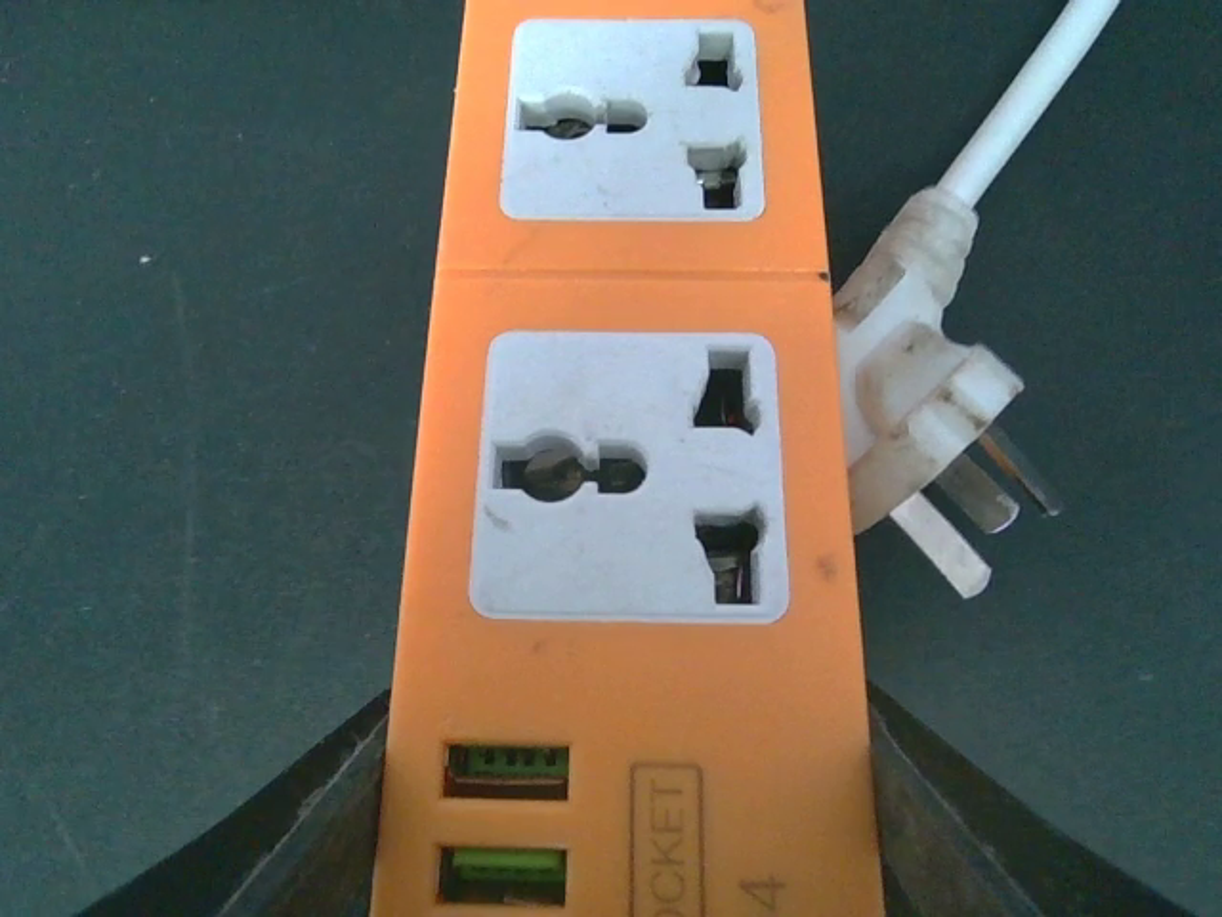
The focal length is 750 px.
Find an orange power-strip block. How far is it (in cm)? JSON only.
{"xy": [631, 740], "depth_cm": 7.3}
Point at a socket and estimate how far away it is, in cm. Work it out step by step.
Pixel: (634, 113)
Endpoints: (506, 120), (758, 120)
Span in the image = 758 − 506 = 252 px
Real span ≈ 3.3 cm
Depth = focal length × real span ÷ span in the image = 750 × 3.3 ÷ 252 = 9.8 cm
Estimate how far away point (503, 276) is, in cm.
9.0
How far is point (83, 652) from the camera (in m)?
0.15
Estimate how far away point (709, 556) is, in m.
0.08
